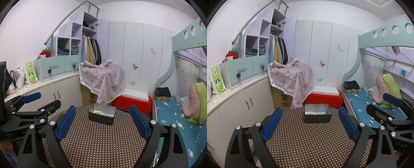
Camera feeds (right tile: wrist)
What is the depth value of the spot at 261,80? about 89.9 centimetres
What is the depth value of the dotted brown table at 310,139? about 30.9 centimetres
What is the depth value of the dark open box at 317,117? about 39.2 centimetres
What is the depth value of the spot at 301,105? about 108.6 centimetres
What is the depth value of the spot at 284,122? about 39.6 centimetres
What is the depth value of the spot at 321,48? about 150.9 centimetres
